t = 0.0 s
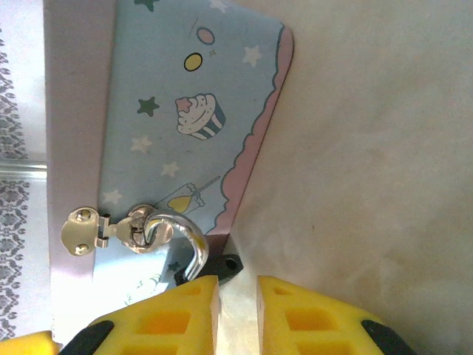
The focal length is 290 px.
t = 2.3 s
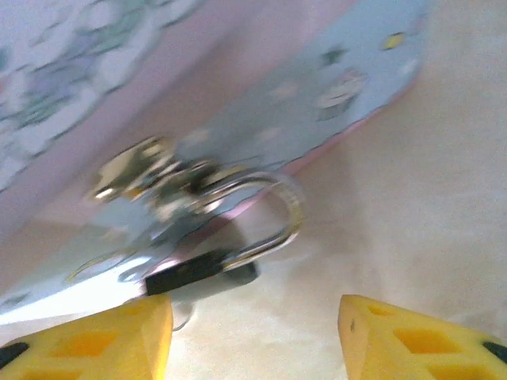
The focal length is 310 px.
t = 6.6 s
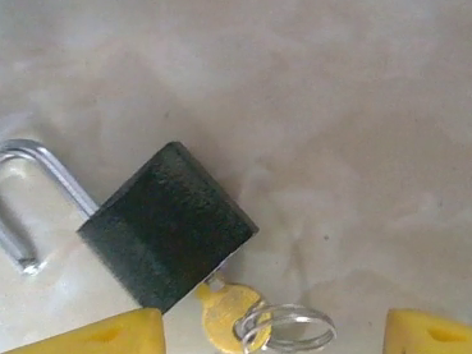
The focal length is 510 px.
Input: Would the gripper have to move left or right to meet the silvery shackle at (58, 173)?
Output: I'd say left.
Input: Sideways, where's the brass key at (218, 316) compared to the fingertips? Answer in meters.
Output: It comes to 0.013 metres left.
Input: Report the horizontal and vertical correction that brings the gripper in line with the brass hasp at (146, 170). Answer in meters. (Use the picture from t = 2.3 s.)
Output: The move is 0.025 metres left and 0.046 metres up.
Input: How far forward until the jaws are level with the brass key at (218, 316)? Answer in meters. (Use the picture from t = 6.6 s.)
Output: It's 0.019 metres.
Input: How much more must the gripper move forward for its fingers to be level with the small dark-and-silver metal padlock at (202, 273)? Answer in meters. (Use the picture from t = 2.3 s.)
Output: Close to 0.008 metres.
